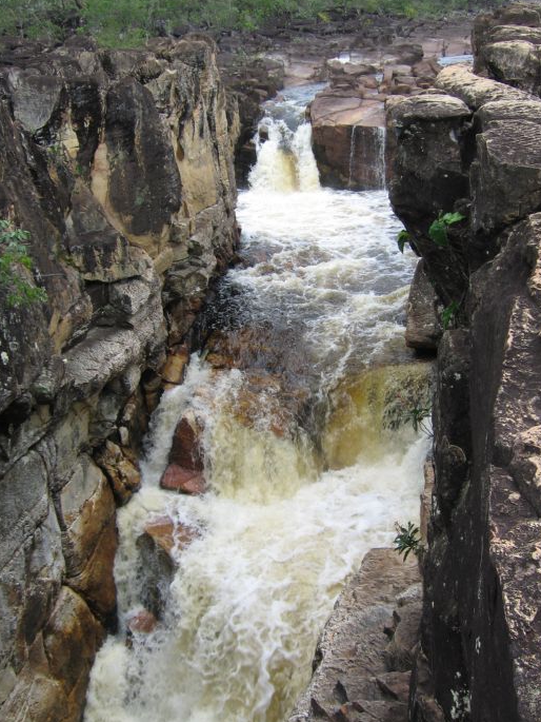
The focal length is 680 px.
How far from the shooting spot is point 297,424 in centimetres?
1094

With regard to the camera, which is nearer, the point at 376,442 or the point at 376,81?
the point at 376,442

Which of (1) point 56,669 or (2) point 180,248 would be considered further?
(2) point 180,248

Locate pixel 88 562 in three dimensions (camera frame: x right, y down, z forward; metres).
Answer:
(-2.31, 2.55, 8.71)

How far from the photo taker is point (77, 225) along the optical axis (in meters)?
9.59

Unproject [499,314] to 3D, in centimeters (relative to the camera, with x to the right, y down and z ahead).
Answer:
(118, -24, 354)

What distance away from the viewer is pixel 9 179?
770 centimetres

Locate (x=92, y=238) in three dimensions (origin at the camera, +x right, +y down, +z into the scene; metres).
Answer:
(-2.53, -1.73, 9.62)

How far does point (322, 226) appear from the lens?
17824 mm

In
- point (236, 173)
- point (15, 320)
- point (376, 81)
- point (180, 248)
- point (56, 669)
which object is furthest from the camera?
point (376, 81)

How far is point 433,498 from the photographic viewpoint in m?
4.93

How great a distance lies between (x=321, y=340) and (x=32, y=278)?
6063 mm

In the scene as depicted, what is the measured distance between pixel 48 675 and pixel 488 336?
657 centimetres

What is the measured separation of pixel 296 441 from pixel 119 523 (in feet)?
9.64

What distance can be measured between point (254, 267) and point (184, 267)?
2963 mm

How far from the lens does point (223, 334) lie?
42.5 feet

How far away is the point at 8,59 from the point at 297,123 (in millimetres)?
9350

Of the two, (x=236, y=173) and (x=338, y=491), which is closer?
(x=338, y=491)

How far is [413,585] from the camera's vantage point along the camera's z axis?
6.64m

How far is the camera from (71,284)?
8.78m

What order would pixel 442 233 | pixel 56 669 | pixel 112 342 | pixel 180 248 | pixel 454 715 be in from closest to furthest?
pixel 454 715
pixel 442 233
pixel 56 669
pixel 112 342
pixel 180 248

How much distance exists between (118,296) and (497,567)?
26.7 feet

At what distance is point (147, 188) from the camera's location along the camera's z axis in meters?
11.3
